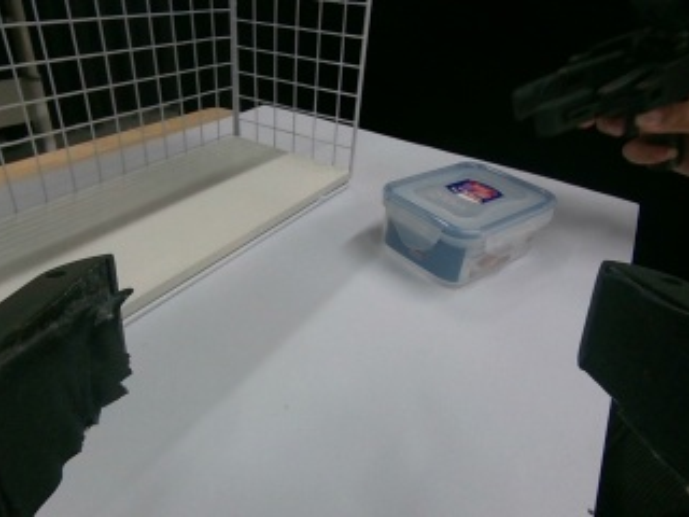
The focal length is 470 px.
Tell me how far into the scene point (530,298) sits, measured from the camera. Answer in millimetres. 349
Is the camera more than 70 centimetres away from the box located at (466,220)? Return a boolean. false
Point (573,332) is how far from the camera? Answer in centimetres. 32.1
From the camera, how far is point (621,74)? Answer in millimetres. 384
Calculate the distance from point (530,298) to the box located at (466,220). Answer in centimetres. 7.6
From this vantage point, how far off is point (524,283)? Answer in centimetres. 36.6
